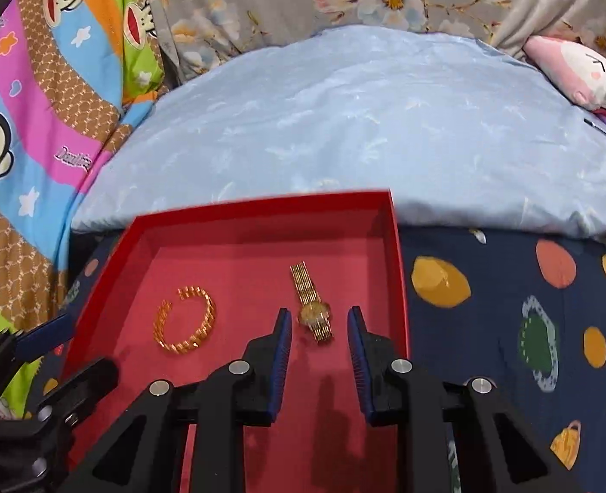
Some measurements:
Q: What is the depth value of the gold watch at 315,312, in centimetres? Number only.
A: 17.0
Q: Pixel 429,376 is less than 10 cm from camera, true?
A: yes
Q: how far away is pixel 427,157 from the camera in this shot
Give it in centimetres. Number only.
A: 22.1
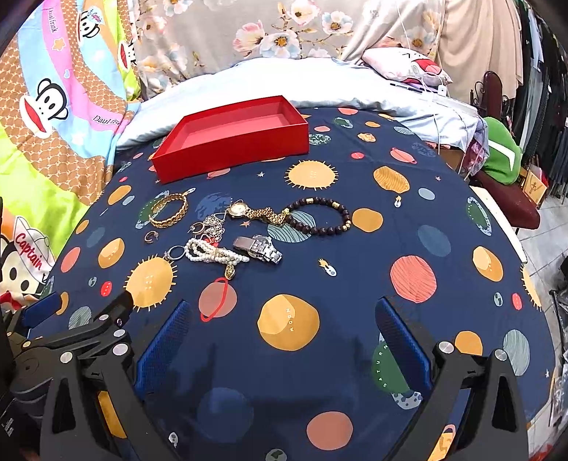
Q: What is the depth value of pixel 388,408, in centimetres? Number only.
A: 10.7
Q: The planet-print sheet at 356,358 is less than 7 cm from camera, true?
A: no
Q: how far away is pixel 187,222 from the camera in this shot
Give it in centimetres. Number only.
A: 25.7
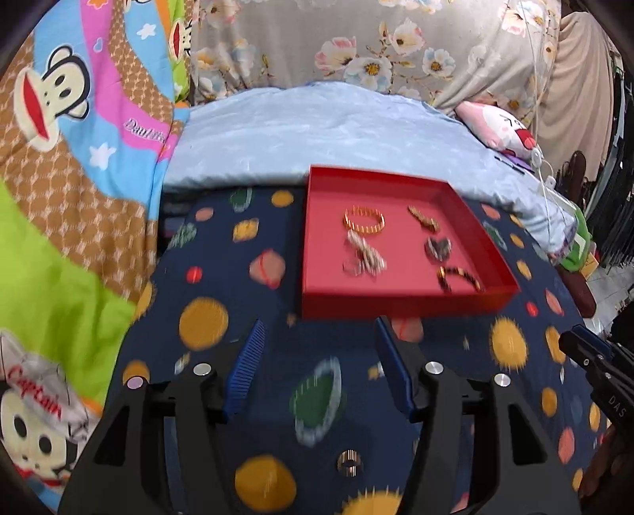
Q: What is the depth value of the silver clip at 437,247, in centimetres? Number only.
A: 30.1
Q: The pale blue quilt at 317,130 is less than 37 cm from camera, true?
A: no
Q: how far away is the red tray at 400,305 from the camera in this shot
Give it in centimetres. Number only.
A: 20.9
